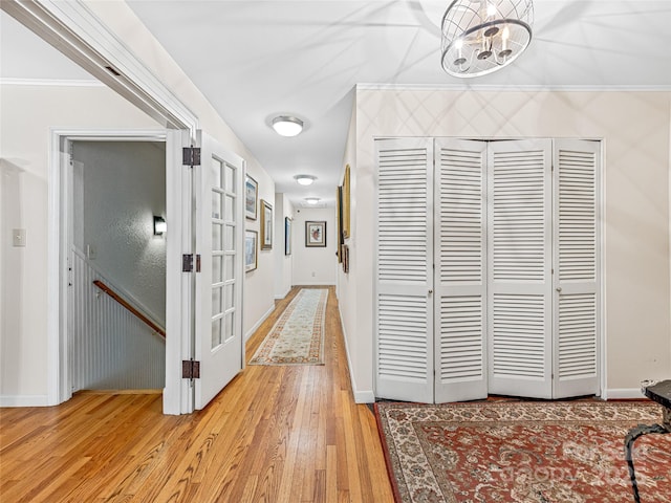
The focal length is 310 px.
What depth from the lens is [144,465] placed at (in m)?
1.66

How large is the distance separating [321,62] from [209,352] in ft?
7.19

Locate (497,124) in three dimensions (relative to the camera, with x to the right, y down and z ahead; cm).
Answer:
(123, -97, 238)

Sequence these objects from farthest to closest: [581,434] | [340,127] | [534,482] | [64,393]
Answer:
[340,127], [64,393], [581,434], [534,482]

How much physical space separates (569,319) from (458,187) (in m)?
1.32

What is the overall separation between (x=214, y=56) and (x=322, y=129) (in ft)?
4.60

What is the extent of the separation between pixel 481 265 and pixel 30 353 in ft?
11.0

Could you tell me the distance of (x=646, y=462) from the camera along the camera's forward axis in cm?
166

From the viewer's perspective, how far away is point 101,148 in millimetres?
2738

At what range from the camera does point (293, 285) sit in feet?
29.4

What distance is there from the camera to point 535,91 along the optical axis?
238cm

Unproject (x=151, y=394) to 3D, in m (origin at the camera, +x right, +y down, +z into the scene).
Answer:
(-1.47, 1.14, 2.49)

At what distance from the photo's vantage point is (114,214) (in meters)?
2.85

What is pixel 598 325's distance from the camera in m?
2.42

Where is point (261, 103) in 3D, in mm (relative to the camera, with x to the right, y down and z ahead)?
(-635, -1274, 2682)

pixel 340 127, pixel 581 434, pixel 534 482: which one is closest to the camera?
pixel 534 482

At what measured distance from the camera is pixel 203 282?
2.25m

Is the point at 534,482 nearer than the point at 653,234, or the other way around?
the point at 534,482

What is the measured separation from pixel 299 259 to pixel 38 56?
7421 mm

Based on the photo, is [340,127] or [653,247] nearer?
[653,247]

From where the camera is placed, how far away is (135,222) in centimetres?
296

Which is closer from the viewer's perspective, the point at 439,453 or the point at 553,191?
the point at 439,453

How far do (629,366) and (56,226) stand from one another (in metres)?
4.41
